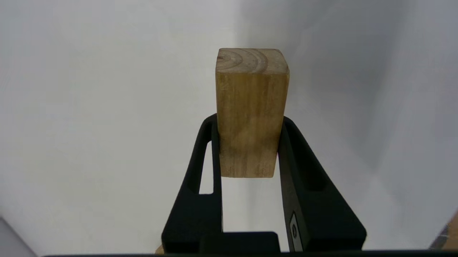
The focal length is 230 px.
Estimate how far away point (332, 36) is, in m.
0.14
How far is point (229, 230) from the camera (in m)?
0.27
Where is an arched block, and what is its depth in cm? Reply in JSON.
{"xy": [252, 111], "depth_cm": 9.9}
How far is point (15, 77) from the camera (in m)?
0.20
